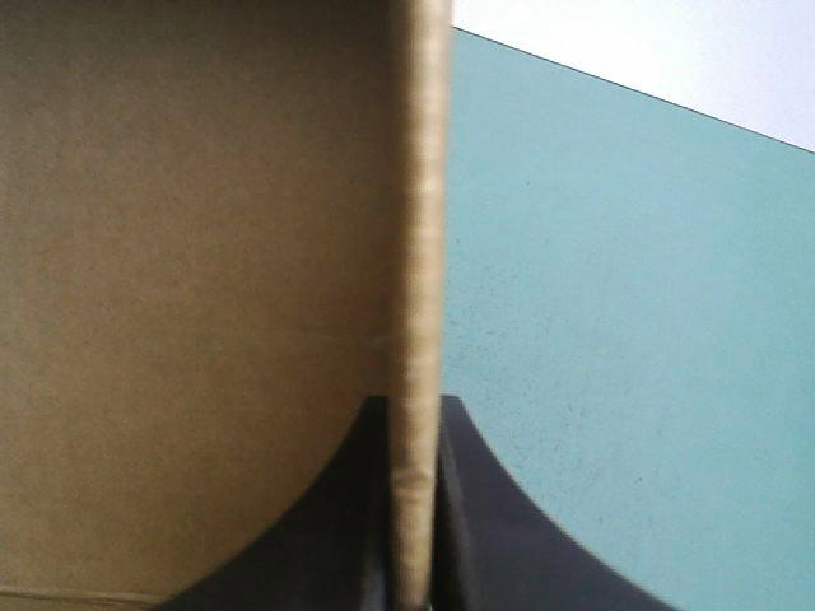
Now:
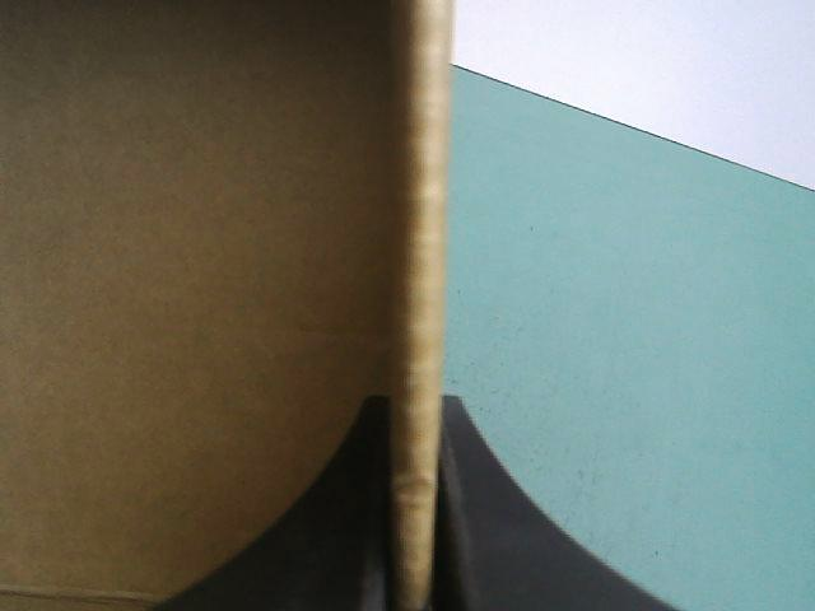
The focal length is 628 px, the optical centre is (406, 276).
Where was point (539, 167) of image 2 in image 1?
[535, 124]
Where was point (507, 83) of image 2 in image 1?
[505, 44]
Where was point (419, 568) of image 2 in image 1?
moved
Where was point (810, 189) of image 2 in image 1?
[796, 147]
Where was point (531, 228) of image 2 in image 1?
[526, 181]
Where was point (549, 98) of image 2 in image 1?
[546, 59]
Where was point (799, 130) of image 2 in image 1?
[786, 89]
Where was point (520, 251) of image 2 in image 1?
[515, 203]
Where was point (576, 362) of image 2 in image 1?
[566, 305]
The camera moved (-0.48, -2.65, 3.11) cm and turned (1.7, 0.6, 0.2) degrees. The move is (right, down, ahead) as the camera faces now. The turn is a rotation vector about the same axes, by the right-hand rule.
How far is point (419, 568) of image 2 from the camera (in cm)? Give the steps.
Same point in image 1: it moved, so can't triangulate
Estimated depth ≈ 9.1 cm
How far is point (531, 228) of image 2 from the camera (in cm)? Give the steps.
Same point in image 1: (526, 181)
Lens distortion: small
With the camera's turn undone = (526, 181) rotated by (-1.7, -0.6, -0.2) degrees = (518, 200)
Parallax in y = 200 − 228 = -28 px
Pixels from centre = 200 − 276 = -76 px
Depth = (focal length × move down − pixels from centre × move ahead) ÷ parallax = (628 × (-2.65) − (-76) × 3.11) ÷ (-28) = (-1664.2 − (-236.36)) ÷ (-28) = -1427.84 ÷ (-28) = 51.0 cm
